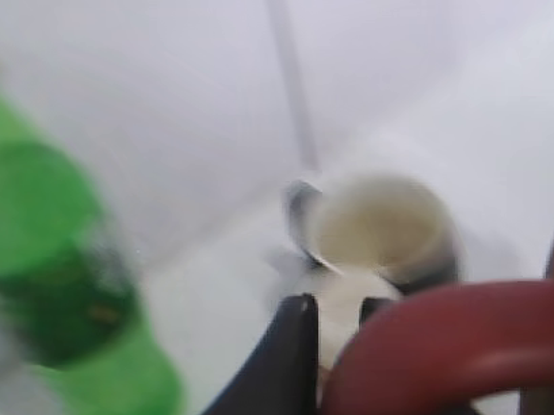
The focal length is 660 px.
(1) Report the depth value at the green bottle located at (39, 239).
Solution: Around 28.2 cm
(2) does the spot at (504, 34) sit further than 38 cm away from the lens
Solution: Yes
(3) I want to know how far the spot at (304, 23) is from the camera.
Solution: Around 46.1 cm
(4) What distance is the spot at (366, 45) from the camera at?
Solution: Around 51.8 cm
